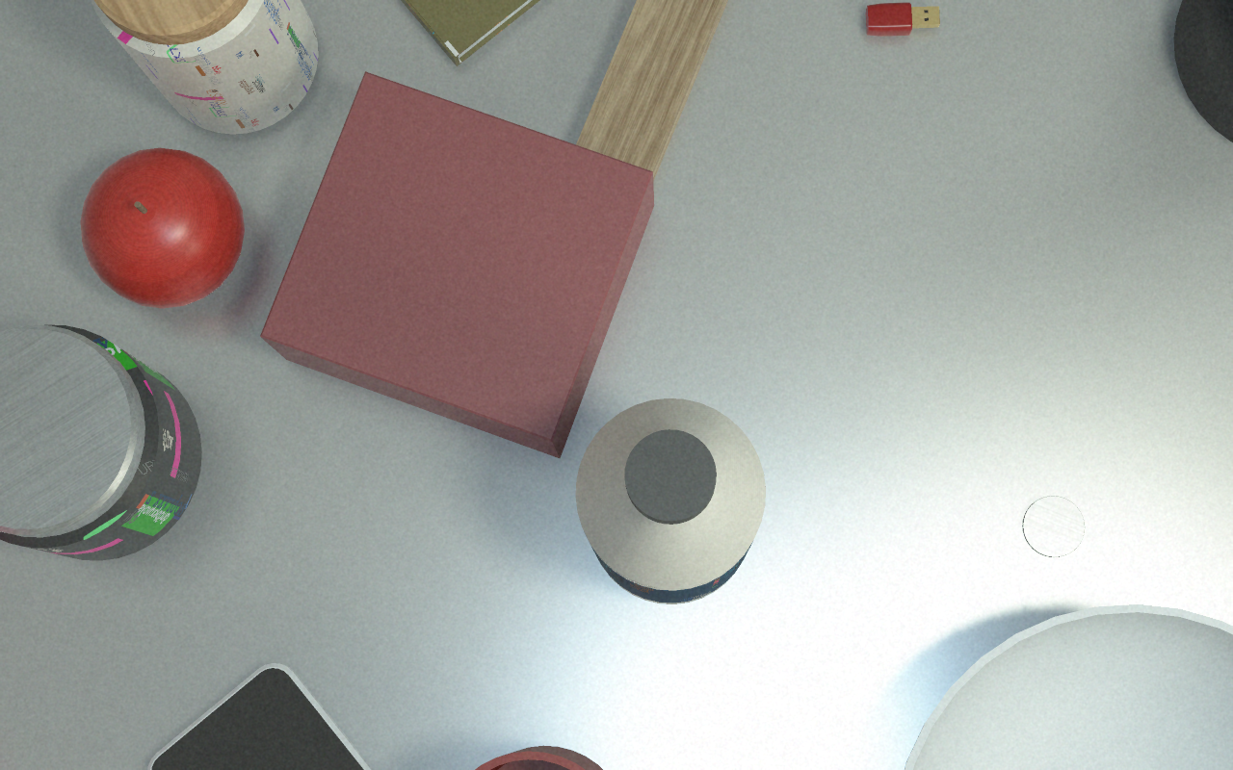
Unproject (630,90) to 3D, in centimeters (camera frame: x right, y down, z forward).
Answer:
(0.6, -12.3, 84.6)

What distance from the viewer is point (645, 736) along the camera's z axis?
0.825m

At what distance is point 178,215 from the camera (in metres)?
0.803

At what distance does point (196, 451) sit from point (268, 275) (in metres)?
0.083

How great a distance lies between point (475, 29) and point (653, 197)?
0.107 metres

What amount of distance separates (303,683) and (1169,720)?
350mm

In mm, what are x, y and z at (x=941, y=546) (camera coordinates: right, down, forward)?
(134, 67, 833)

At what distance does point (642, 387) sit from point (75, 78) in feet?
0.920

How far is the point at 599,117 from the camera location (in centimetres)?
84.5

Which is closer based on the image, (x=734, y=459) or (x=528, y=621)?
(x=734, y=459)

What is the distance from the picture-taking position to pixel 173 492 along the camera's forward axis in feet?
2.655

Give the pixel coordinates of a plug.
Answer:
[899, 18]

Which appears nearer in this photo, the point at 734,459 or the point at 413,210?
the point at 734,459

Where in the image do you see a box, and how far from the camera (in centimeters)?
(461, 264), 79.8 centimeters

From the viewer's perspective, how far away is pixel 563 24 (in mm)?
872

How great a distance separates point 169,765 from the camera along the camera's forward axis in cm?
82.0

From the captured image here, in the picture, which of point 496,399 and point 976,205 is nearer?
point 496,399

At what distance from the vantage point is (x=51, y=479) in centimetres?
74.9

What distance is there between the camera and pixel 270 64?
80.6cm
